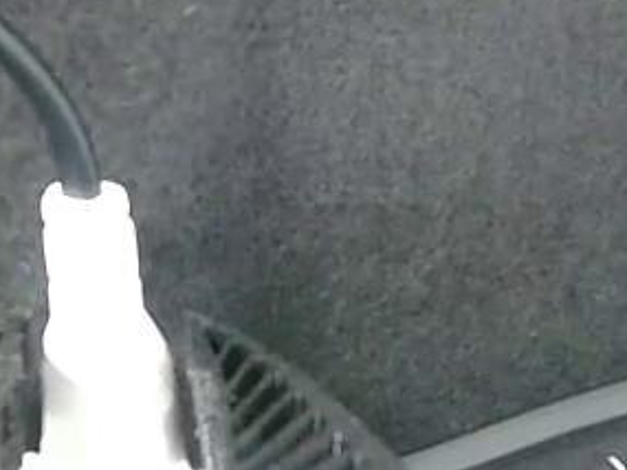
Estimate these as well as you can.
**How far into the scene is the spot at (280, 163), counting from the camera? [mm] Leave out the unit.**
142

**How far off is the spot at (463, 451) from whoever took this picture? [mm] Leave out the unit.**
145

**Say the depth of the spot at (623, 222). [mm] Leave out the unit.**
146

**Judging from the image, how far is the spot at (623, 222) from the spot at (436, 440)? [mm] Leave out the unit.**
40

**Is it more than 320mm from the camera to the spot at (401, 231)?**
No

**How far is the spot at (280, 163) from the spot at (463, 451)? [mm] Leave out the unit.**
48

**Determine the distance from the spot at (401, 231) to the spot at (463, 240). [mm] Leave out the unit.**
9

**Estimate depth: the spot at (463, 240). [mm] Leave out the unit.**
144

